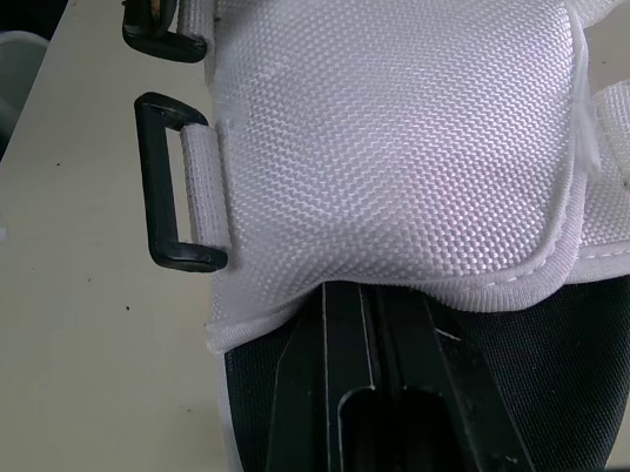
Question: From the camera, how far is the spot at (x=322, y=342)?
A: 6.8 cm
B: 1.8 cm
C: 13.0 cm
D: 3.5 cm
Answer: A

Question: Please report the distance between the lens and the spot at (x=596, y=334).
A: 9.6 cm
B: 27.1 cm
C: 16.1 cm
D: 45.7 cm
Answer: A

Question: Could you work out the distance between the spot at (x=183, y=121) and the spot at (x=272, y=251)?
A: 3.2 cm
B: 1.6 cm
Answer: A

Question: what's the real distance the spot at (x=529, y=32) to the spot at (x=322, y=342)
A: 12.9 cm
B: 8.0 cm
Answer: B

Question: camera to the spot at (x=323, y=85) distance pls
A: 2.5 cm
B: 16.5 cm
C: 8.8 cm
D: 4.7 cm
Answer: C

